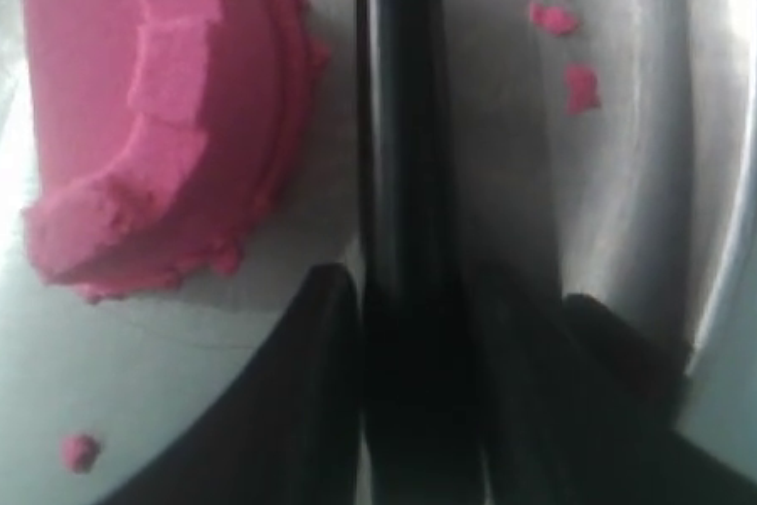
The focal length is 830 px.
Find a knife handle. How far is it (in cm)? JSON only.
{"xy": [407, 199], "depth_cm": 12.2}
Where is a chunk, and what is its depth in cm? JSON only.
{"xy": [155, 98], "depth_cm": 12.0}
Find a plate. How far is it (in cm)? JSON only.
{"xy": [508, 140], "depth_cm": 15.2}
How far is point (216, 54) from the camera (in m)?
0.123
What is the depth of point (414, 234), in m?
0.121
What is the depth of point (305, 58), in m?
0.151
